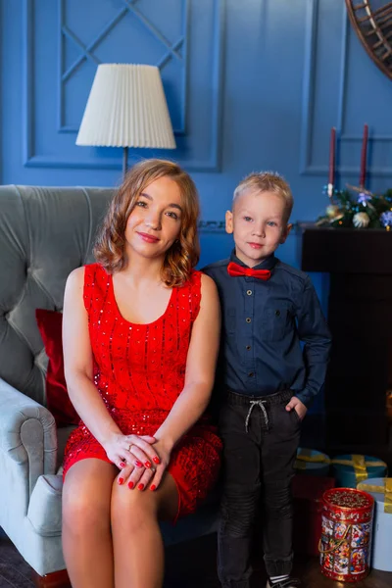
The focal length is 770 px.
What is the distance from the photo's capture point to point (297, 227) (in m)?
2.98

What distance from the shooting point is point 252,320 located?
1.89 metres

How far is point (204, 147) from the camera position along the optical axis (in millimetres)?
3057

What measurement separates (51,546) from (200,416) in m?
0.45

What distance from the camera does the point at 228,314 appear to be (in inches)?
75.7

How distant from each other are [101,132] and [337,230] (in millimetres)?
891

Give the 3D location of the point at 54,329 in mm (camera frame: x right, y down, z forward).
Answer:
(-392, 99, 2121)

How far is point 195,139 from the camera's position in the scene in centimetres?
305

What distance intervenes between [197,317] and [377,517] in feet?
2.82

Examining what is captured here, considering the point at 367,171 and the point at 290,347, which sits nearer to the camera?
the point at 290,347

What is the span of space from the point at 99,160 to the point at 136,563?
1.89m

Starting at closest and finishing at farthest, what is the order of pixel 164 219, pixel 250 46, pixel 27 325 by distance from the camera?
pixel 164 219, pixel 27 325, pixel 250 46

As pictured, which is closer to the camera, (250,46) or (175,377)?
(175,377)

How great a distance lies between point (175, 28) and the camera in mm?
2969

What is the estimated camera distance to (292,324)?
6.36 feet

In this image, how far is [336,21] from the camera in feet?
9.71

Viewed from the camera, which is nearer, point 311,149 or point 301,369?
point 301,369

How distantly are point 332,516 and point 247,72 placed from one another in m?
1.74

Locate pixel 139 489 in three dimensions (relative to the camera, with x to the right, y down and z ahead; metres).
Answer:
(-0.12, 0.40, 1.57)

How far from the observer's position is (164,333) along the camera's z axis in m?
1.82

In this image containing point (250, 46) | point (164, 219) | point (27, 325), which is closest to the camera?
point (164, 219)

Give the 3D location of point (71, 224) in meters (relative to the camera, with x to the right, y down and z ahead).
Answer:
(-0.37, -0.20, 2.25)

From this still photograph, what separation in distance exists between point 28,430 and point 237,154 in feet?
5.55
